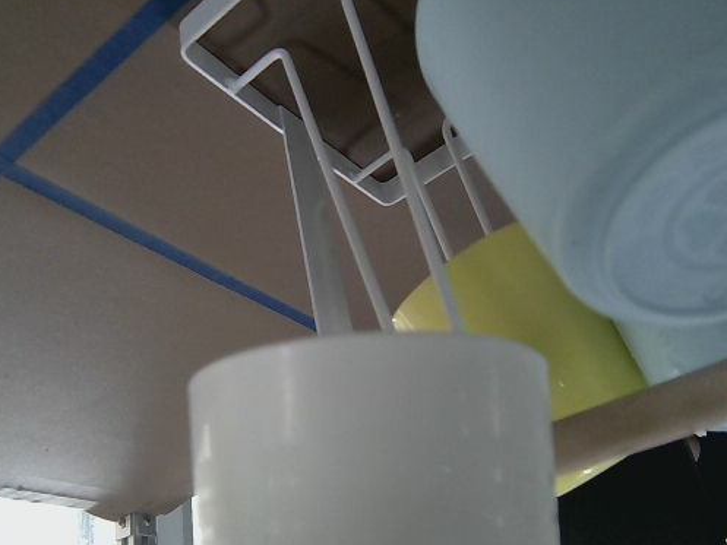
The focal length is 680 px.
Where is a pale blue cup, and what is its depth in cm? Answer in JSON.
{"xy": [609, 123], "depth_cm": 10.3}
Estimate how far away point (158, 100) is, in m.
0.271
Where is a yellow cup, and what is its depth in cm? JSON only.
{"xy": [509, 301], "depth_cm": 22.5}
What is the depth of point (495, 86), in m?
0.130
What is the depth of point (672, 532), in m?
0.523
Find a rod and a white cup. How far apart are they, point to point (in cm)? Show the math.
Rod: pixel (669, 401), depth ≈ 15.6 cm
White cup: pixel (375, 504), depth ≈ 8.7 cm
Difference in the image plane ≈ 7.4 cm
Depth difference = 15.6 - 8.7 = 6.9 cm
Total distance = √(difference in the image plane² + depth difference²) = √(7.4² + 6.9²) = 10.1 cm
